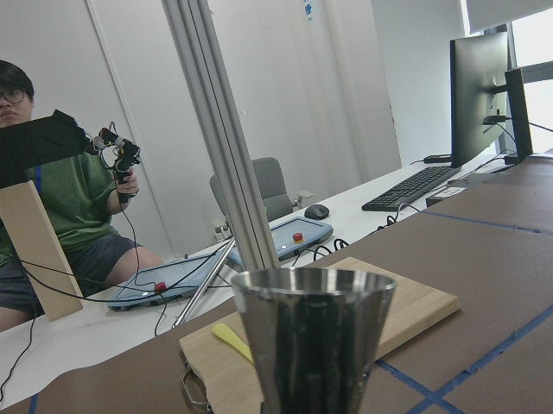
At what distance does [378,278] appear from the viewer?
199 mm

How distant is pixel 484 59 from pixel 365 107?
151.6cm

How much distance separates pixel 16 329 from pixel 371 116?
2177mm

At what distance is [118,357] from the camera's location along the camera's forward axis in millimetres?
637

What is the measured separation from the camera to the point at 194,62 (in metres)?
0.63

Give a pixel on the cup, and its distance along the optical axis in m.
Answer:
[312,336], 0.157 m

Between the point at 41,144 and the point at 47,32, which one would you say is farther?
the point at 47,32

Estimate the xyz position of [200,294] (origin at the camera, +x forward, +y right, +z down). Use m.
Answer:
(0.972, -0.186, 0.207)

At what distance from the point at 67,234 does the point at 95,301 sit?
38.6cm

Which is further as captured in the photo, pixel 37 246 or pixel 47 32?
pixel 47 32

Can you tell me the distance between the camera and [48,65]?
7.214 feet

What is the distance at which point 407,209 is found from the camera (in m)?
1.24

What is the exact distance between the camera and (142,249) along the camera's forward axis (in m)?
1.45

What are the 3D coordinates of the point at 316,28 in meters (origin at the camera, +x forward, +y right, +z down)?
(2.623, 0.259, -1.186)

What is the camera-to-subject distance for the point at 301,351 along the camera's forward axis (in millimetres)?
159

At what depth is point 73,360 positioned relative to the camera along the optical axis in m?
0.89

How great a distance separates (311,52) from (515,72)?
1797 millimetres

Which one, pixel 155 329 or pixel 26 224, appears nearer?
pixel 155 329
